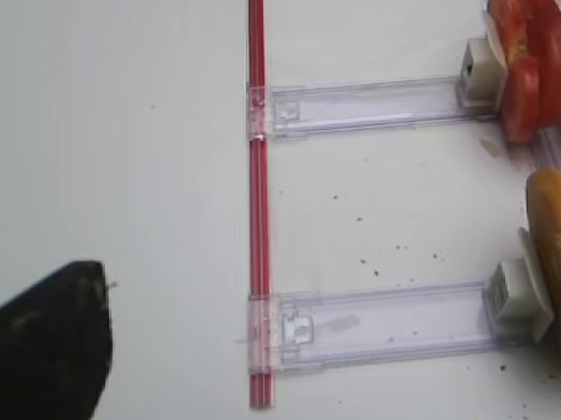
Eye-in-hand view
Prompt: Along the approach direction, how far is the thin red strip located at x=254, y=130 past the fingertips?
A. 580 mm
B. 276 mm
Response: B. 276 mm

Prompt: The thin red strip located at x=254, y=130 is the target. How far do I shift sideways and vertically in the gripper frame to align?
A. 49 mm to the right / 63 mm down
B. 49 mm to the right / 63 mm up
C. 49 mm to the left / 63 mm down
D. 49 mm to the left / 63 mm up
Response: C. 49 mm to the left / 63 mm down

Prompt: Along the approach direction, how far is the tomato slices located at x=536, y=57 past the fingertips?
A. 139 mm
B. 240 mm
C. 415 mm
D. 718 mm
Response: B. 240 mm

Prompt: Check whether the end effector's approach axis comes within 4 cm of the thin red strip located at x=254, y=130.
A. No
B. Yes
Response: A. No

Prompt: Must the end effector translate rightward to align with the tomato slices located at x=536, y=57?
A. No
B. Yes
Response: B. Yes

